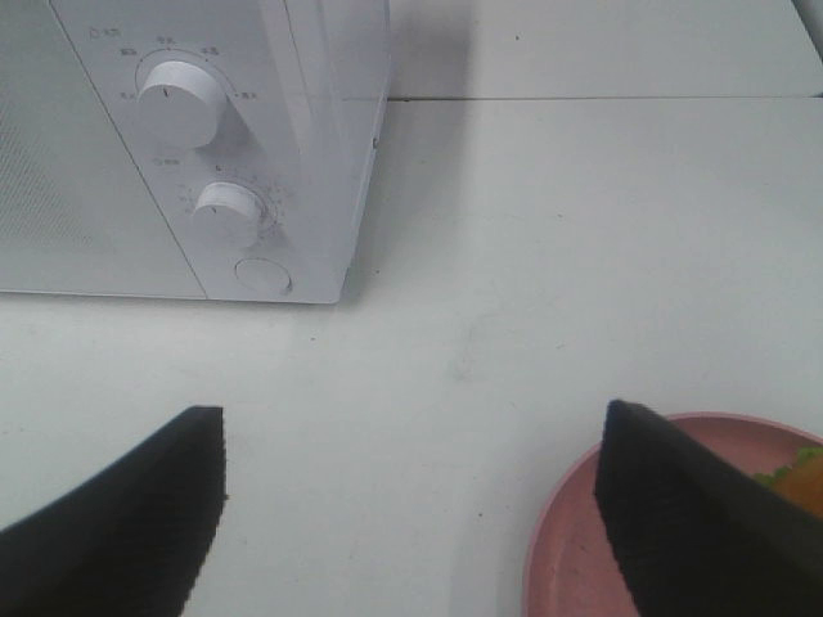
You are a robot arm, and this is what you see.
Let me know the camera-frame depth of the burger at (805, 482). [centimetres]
26.7
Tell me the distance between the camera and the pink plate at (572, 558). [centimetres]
32.8
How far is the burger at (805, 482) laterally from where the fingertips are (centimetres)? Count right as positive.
+16.5
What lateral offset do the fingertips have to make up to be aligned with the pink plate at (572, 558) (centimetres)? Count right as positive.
+8.5
